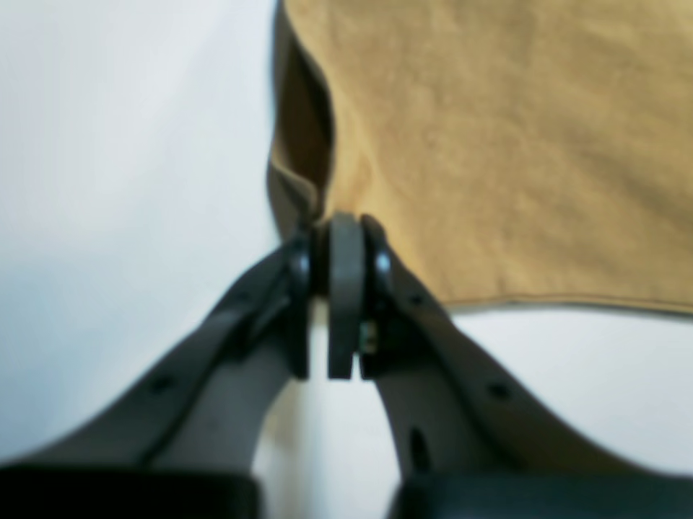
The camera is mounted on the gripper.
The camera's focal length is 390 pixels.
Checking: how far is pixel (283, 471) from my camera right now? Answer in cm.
15.5 cm.
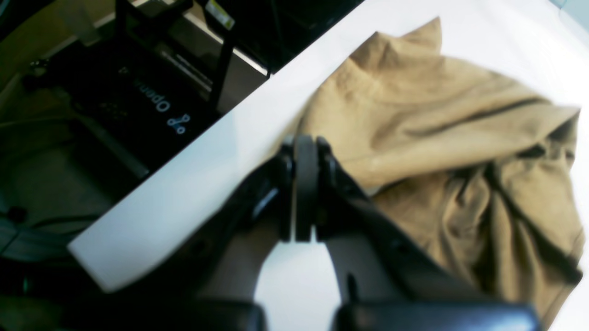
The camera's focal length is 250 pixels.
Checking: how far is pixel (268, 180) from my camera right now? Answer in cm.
8.9 cm.
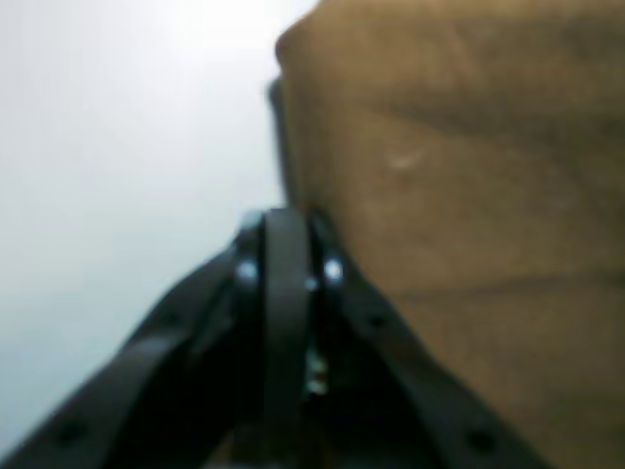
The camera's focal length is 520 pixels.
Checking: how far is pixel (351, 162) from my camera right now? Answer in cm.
12.4 cm.
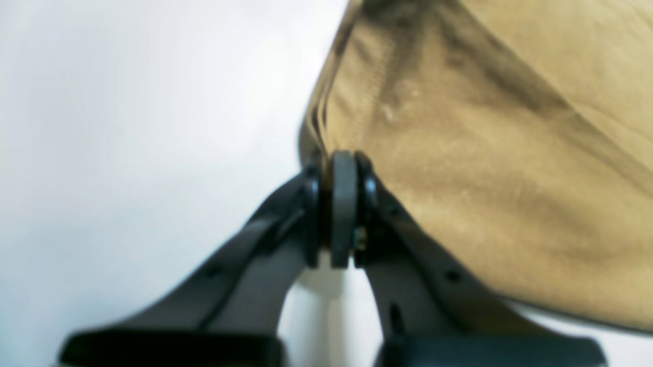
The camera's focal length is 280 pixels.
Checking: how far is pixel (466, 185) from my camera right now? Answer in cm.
13.3 cm.
